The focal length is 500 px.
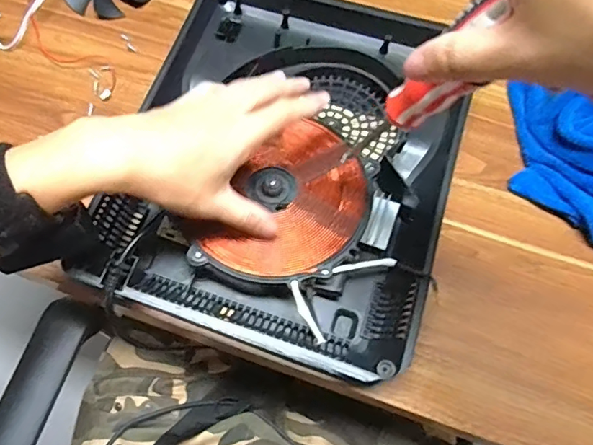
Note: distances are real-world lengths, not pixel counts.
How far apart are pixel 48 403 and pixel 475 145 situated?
19.46 inches

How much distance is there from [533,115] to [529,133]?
0.02m

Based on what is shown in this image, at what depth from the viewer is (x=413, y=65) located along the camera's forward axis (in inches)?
9.79

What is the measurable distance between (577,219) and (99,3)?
0.53 metres

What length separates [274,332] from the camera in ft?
1.31

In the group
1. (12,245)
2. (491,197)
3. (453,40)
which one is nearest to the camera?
(453,40)

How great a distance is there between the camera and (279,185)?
0.42 meters

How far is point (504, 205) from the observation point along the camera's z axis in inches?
19.54

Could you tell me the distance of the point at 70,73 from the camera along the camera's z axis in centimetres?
51.2

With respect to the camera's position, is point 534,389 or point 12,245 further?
point 534,389

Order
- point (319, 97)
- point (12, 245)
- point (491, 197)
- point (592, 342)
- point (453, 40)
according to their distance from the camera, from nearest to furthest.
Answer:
point (453, 40), point (12, 245), point (319, 97), point (592, 342), point (491, 197)

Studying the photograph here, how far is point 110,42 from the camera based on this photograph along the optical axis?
53.6 centimetres

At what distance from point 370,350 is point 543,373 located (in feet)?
0.49

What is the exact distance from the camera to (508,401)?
421 millimetres

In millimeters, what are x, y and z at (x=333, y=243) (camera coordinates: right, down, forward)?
(27, 18, 401)

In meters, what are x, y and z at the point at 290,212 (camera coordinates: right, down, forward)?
(-0.007, -0.007, 0.412)

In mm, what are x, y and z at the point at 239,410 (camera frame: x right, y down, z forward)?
(-63, 207, 533)

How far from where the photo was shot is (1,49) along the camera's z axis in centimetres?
51.8

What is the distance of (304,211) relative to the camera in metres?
0.41

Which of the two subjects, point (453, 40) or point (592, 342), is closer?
point (453, 40)

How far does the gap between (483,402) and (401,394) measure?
0.07 m

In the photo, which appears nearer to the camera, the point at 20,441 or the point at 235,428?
the point at 20,441

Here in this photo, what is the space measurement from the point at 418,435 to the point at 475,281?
190 millimetres
